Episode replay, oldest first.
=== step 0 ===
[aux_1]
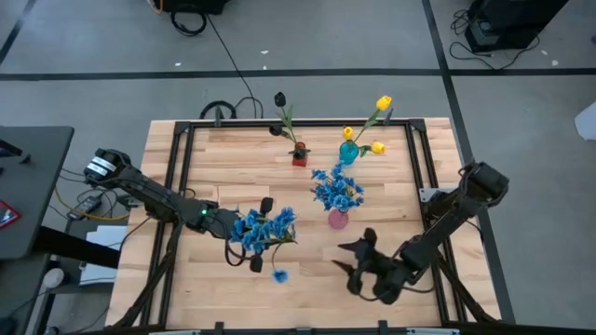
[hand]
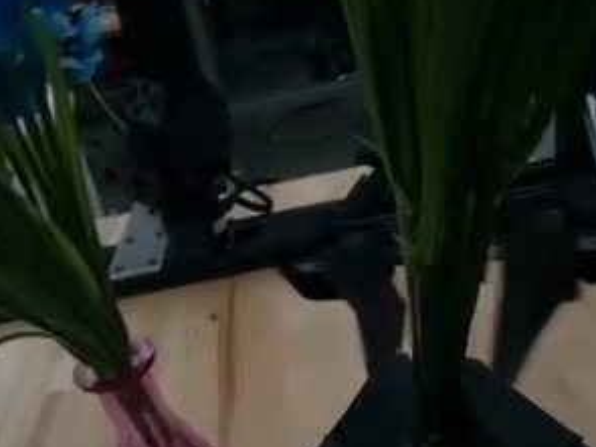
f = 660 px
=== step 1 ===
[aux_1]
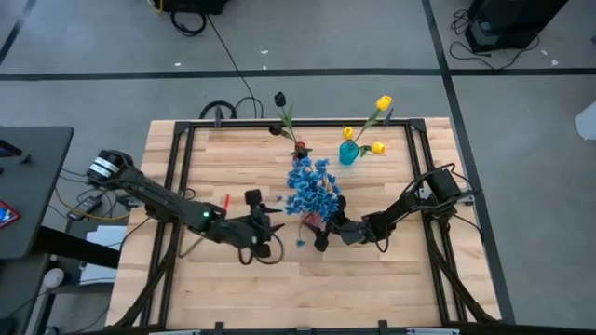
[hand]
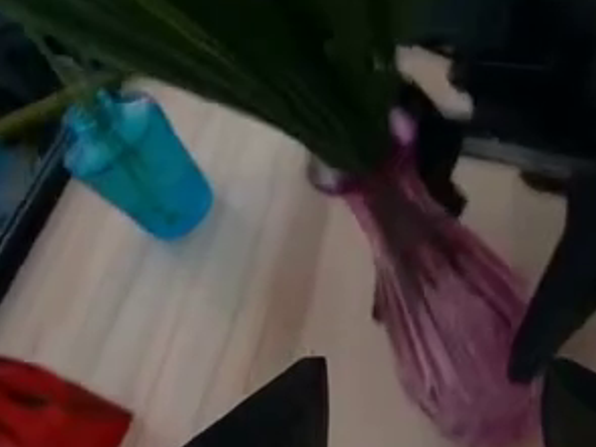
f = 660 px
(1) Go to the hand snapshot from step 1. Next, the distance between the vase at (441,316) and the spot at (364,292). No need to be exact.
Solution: My estimate is 135 mm.
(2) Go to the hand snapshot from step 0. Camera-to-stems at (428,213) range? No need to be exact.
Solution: The stems at (428,213) sit about 91 mm away.
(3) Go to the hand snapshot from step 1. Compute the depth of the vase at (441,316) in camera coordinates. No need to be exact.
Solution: It's roughly 215 mm from the lens.
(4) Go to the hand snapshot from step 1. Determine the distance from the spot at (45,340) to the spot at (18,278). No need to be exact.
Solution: approx 90 mm
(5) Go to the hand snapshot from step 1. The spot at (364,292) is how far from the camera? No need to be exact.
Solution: Around 349 mm.
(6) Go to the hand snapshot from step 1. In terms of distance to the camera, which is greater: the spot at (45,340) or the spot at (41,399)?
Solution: The spot at (45,340) lies farther out.
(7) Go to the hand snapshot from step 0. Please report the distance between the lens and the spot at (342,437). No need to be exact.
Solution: Approximately 74 mm.
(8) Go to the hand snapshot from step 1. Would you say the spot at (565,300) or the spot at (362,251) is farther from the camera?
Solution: The spot at (362,251).
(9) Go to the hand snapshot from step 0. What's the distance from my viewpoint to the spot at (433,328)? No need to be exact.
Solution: I'd say 95 mm.
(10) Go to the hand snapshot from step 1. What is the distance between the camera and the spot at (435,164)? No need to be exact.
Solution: 271 mm from the camera.
